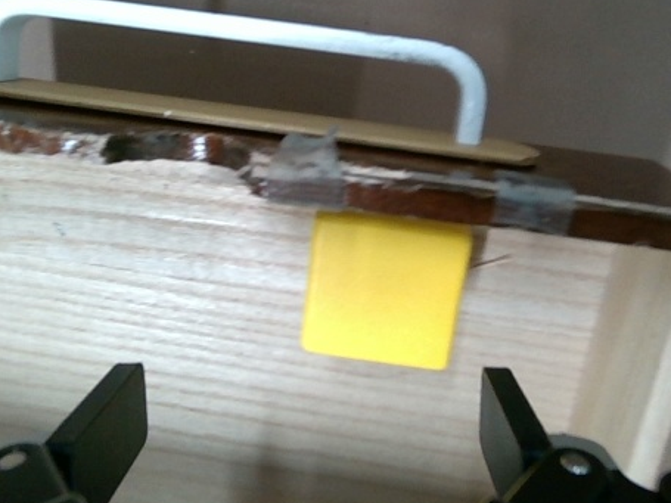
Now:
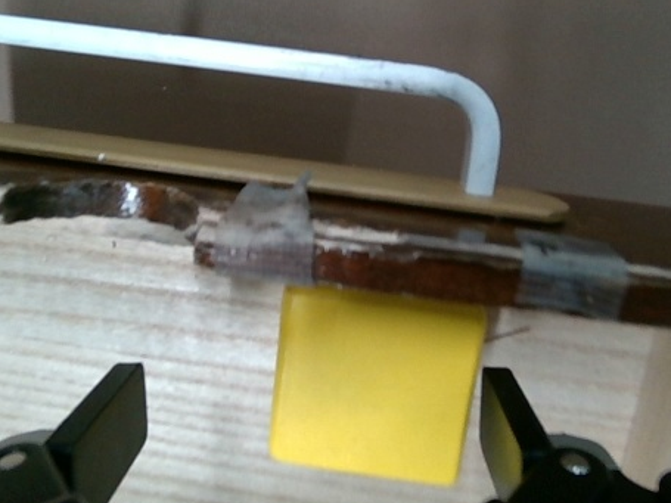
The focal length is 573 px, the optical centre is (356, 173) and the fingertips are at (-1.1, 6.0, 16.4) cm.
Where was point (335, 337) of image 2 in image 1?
[355, 252]
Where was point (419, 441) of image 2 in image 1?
[419, 335]
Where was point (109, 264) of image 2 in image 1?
[162, 203]
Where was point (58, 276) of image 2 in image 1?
[118, 213]
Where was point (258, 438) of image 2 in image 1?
[285, 347]
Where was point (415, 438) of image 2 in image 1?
[416, 333]
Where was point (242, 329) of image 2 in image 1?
[272, 257]
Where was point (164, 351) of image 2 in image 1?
[207, 275]
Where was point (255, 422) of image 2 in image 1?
[283, 334]
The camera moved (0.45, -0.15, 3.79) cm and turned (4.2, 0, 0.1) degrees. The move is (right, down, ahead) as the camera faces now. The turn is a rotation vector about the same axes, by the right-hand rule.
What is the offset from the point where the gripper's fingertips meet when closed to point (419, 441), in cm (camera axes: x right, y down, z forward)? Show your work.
Match in image 1: (419, 335)
Lens distortion: small
Without the rotation = (419, 335) rotated by (-4.2, 0, -0.1) degrees = (421, 381)
Shift in y = 381 - 441 = -60 px
Pixels from centre = 381 - 173 = 208 px
Depth = (focal length * move down - pixels from centre * move ahead) / shift = (573 * (-0.15) - 208 * 3.79) / (-60) = (-85.95 - 788.32) / (-60) = -874.27 / (-60) = 14.6 cm
Right of the camera = (x - centre x) * depth / focal length = (419 - 356) * 14.6 / 573 = 1.6 cm
Down from the camera = (y - centre y) * depth / focal length = (441 - 173) * 14.6 / 573 = 6.8 cm
Offset = (right, down, depth) - fingertips = (1.6, 6.8, 14.6) - (-1.1, 6.0, 16.4) = (2.7, 0.8, -1.8) cm
Is that point where the fingertips would close? maybe
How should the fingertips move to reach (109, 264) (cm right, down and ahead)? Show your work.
Match in image 1: (162, 203)
Lens distortion: small
Without the rotation = (162, 203) rotated by (-4.2, 0, -0.1) degrees = (161, 246)
Shift in x = 161 - 109 = 52 px
Pixels from centre = 161 - 356 = -195 px
Depth = (focal length * move right - pixels from centre * move ahead) / shift = (573 * 0.45 - (-195) * 3.79) / 52 = (257.85 - (-739.05)) / 52 = 996.9 / 52 = 19.2 cm
Right of the camera = (x - centre x) * depth / focal length = (109 - 356) * 19.2 / 573 = -8.3 cm
Down from the camera = (y - centre y) * depth / focal length = (264 - 173) * 19.2 / 573 = 3.0 cm
Offset = (right, down, depth) - fingertips = (-8.3, 3.0, 19.2) - (-1.1, 6.0, 16.4) = (-7.2, -3.0, 2.8) cm
Is that point where the fingertips would close? no
